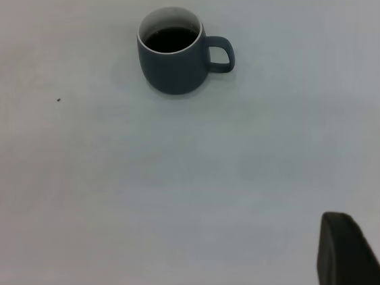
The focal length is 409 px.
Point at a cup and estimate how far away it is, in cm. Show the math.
Location: (172, 64)
Edge pixels: (161, 9), (200, 85)
Apparent size = √((200 - 161)² + (85 - 9)²) = 85 px
Real size ≈ 11.5 cm
Distance = focal length · real size / apparent size = 409 · 11.5 / 85 = 55.3 cm
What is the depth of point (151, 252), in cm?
47.6
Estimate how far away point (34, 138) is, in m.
0.552
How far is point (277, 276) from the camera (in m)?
0.463
